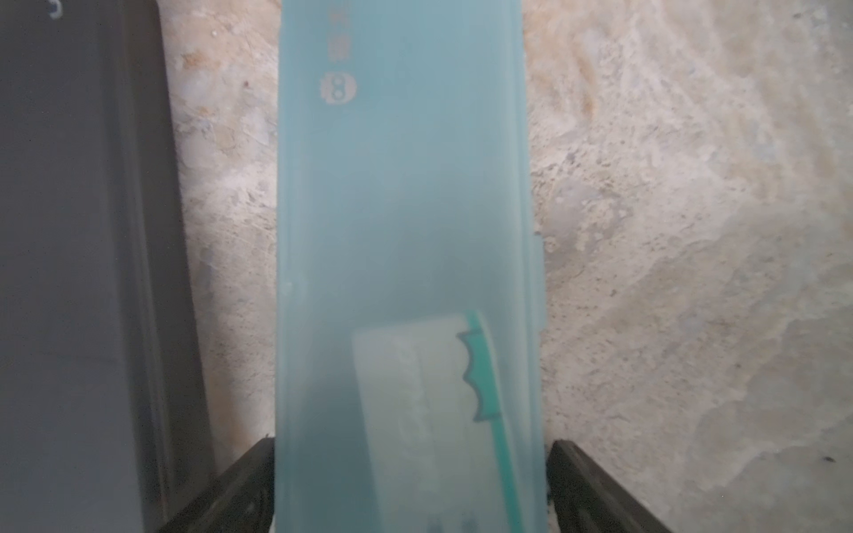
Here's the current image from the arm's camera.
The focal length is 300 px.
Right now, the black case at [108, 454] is 3.3 inches from the gripper tips.
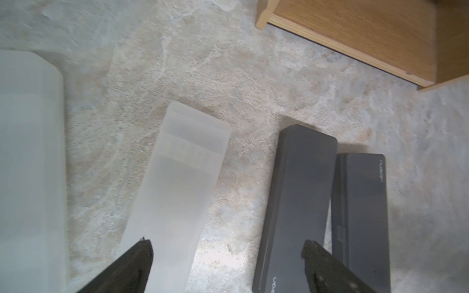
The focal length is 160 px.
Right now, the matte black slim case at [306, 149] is 5.5 inches from the gripper tips.
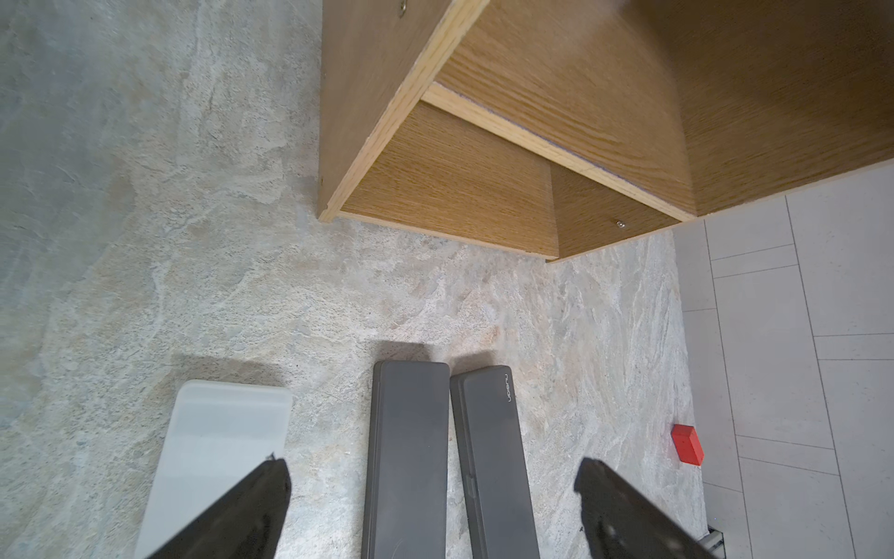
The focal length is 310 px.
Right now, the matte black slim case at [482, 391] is 8.8 inches from the gripper tips.
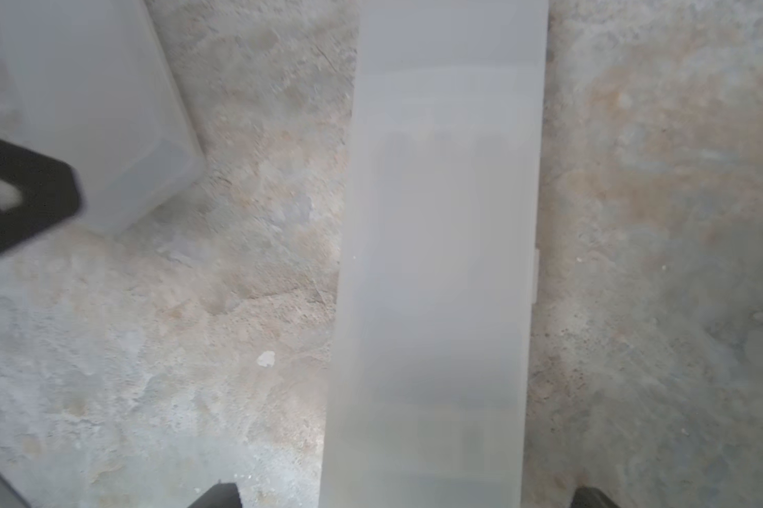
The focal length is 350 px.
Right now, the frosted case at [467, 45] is 5.6 inches from the gripper tips.
